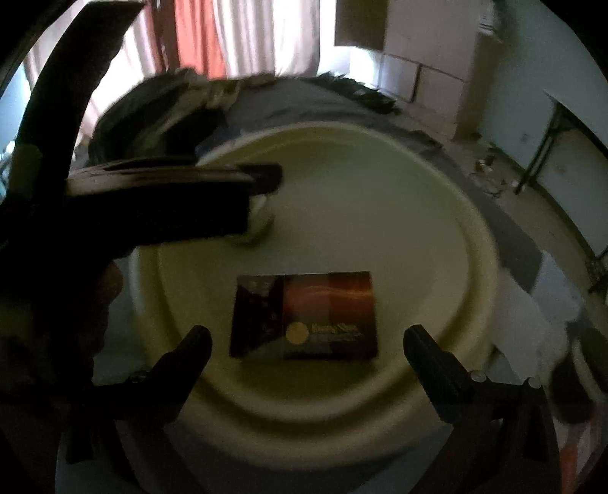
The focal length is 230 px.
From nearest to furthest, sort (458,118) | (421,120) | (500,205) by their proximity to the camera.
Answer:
(500,205), (458,118), (421,120)

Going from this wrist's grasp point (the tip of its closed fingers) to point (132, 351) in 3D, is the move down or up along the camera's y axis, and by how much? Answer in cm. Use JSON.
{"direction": "down", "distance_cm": 5.8}

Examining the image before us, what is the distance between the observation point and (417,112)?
1.442 metres

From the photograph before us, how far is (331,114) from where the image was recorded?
0.423 m

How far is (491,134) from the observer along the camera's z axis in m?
1.260

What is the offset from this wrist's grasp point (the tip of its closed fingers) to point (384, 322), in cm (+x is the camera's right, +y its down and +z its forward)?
(6.4, 1.2, 5.3)

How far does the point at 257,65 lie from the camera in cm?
140.2

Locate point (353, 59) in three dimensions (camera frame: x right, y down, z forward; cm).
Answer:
(46.1, -186.3, 159.2)

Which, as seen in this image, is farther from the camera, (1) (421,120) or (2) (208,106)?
(1) (421,120)

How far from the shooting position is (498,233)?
0.249 meters

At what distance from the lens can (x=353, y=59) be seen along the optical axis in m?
1.595

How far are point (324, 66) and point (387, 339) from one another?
91.91 inches

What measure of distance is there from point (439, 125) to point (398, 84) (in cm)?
48.4

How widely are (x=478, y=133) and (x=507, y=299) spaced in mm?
1902

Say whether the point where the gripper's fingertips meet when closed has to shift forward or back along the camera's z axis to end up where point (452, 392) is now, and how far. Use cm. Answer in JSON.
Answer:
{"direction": "back", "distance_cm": 6.8}

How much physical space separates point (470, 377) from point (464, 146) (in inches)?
73.44

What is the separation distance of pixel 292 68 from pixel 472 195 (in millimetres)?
2023

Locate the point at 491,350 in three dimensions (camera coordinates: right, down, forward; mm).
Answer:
(187, 88, 174)

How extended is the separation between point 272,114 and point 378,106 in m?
1.355

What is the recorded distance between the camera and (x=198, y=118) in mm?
352

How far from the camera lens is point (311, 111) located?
0.434 metres

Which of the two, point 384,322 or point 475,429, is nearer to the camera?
point 475,429

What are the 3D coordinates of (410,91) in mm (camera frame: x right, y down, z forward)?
(821, -1313, 1372)

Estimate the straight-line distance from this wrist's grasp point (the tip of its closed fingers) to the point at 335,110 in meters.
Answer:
0.473

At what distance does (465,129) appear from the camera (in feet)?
3.983

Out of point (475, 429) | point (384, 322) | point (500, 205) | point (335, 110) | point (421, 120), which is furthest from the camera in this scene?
point (421, 120)

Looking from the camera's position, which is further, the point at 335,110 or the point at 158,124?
the point at 335,110
